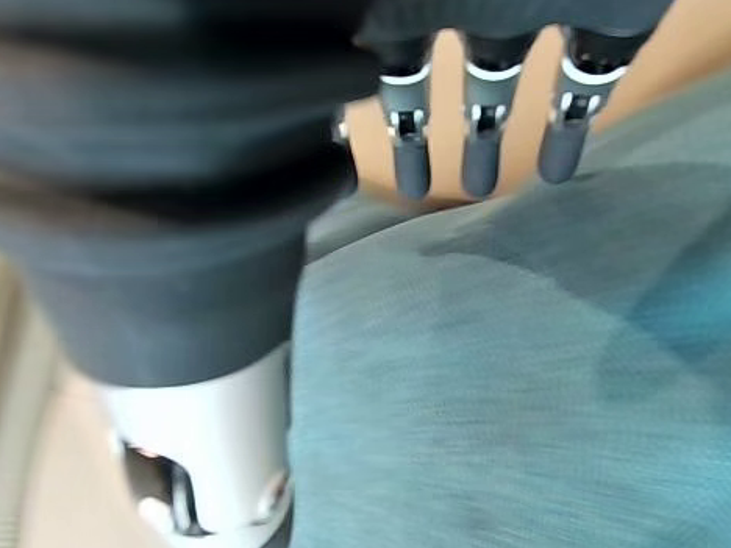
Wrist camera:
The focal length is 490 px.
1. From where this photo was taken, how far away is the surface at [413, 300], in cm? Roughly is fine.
Somewhere near 22 centimeters.
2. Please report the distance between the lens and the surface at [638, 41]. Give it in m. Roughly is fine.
Around 0.10 meters.
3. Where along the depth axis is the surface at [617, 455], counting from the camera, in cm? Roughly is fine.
I'd say 15 centimeters.
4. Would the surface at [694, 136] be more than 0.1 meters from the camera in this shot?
Yes
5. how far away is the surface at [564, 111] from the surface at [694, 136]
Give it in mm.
The distance is about 84 millimeters.
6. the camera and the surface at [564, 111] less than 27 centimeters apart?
Yes
